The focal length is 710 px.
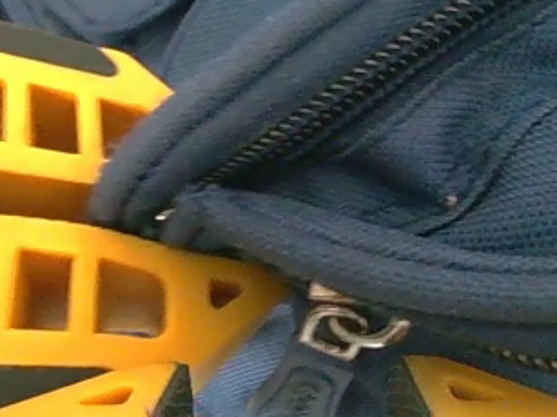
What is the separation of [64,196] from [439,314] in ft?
0.162

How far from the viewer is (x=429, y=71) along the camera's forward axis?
0.081 m

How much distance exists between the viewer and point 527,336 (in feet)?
0.248

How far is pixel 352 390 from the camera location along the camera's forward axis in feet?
0.326

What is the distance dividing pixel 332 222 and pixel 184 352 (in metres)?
0.026

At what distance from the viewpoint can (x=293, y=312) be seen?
101 mm

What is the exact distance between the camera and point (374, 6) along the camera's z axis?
0.074m

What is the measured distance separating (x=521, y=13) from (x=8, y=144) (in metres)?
0.064

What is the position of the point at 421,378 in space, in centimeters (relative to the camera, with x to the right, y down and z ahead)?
(1.7, 2.0, 8.5)

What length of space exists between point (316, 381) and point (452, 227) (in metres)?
0.029

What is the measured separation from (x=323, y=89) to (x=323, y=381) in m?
0.040

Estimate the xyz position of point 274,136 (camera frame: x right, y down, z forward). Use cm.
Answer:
(0.0, -0.9, 8.5)

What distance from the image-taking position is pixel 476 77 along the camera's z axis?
0.081 m

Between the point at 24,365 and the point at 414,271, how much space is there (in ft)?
0.148

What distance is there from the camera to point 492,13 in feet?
0.252

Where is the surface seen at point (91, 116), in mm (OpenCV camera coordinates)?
(-25, -12, 96)

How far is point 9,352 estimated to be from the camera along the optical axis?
8.2 centimetres

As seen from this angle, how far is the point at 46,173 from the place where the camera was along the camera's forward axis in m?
0.090
